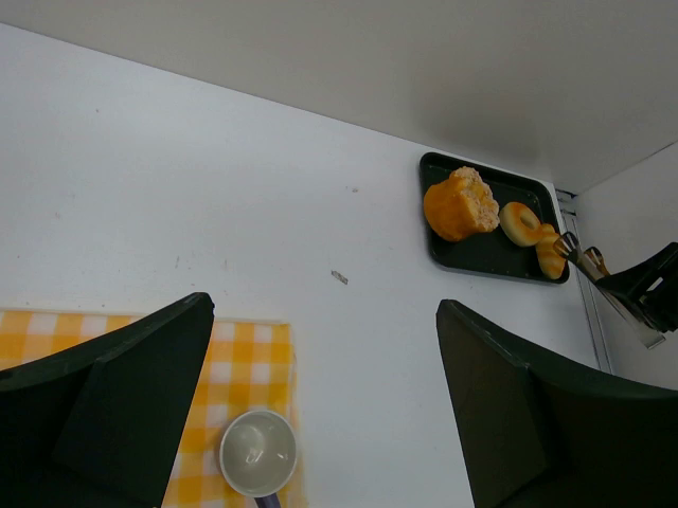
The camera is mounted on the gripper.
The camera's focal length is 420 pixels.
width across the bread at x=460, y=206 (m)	0.130
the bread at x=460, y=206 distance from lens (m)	0.697
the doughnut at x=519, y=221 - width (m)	0.096
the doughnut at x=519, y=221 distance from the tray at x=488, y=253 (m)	0.102
